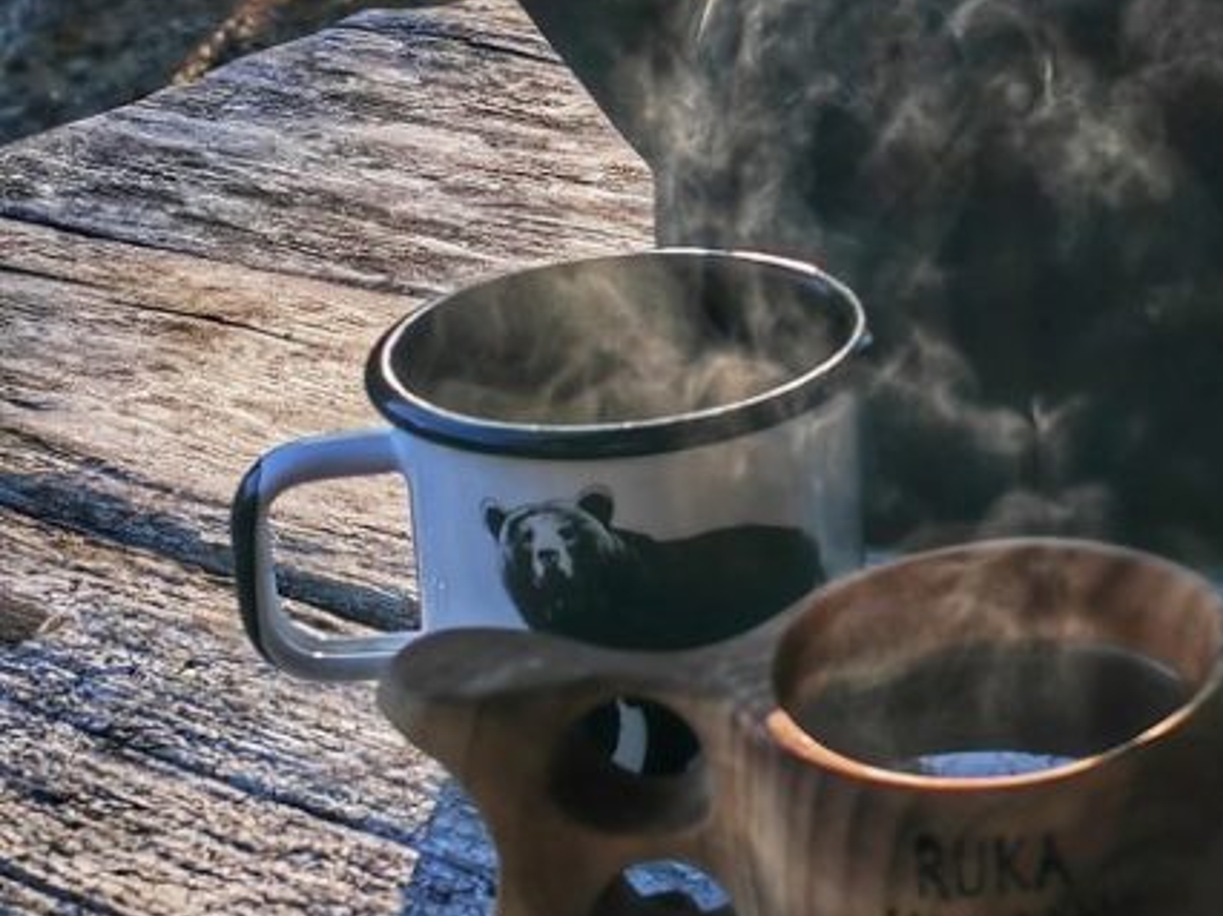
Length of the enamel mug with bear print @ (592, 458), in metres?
Around 0.113 metres
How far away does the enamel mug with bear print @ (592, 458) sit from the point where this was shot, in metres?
Around 0.738 metres
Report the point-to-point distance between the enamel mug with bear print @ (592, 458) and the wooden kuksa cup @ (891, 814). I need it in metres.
Around 0.110 metres
